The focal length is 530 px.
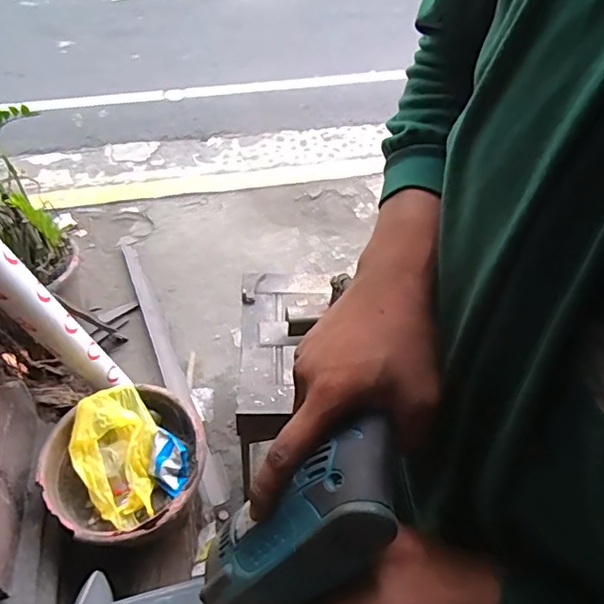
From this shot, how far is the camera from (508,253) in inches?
9.49

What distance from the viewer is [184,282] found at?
2091 millimetres

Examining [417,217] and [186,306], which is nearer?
[417,217]

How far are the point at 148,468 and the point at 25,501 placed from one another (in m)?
0.279

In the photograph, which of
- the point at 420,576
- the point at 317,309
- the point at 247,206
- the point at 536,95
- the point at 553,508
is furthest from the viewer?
the point at 247,206

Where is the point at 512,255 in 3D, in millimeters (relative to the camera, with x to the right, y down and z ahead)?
(95, -21, 239)

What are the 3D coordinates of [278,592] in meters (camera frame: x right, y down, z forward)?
(-0.014, 0.174, 0.320)

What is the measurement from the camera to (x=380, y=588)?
320mm

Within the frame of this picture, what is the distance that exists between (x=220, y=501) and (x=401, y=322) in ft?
3.929

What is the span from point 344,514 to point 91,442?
3.475ft

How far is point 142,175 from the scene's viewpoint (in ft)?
8.935

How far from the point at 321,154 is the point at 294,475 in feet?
8.864

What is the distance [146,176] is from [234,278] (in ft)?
3.132

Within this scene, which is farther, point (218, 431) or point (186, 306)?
point (186, 306)

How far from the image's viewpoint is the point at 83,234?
7.535ft

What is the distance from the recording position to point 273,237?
231.8 centimetres

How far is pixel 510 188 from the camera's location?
0.239 m

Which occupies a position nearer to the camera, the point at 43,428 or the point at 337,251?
the point at 43,428

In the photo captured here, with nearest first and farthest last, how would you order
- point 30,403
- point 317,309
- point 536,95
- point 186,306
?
point 536,95, point 317,309, point 30,403, point 186,306

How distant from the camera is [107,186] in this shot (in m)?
2.636

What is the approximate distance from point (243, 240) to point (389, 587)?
2.056 meters

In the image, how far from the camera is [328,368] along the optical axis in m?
0.324

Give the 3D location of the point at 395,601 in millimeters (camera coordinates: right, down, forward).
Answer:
(55, 176, 312)
